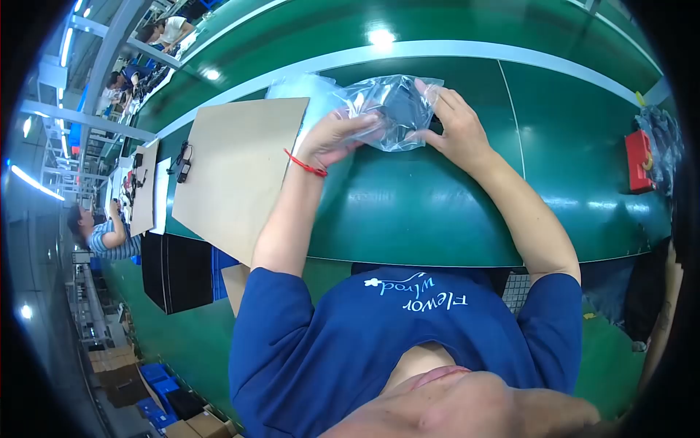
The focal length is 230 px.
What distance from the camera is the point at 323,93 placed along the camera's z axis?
0.41 meters

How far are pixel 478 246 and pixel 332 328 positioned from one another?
0.25m

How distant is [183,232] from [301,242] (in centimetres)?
51.1

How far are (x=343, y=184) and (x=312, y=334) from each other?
0.26 m

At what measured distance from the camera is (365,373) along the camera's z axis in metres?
0.16

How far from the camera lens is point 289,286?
11.18 inches

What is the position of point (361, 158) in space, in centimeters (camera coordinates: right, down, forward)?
(2.2, -9.8, 39.2)

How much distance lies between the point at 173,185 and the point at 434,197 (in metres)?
0.82

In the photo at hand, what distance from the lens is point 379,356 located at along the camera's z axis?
0.18 m

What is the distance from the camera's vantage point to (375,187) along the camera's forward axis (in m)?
0.38

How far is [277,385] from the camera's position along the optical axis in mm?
145

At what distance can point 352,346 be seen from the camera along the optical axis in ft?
0.62

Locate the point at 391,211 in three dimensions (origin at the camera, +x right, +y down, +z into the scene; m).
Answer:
(0.068, -0.003, 0.361)

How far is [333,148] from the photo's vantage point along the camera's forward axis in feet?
1.05

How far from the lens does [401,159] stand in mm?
370

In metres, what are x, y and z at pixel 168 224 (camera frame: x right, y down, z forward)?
(-0.663, 0.042, 0.621)

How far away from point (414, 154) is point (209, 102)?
2.150 ft
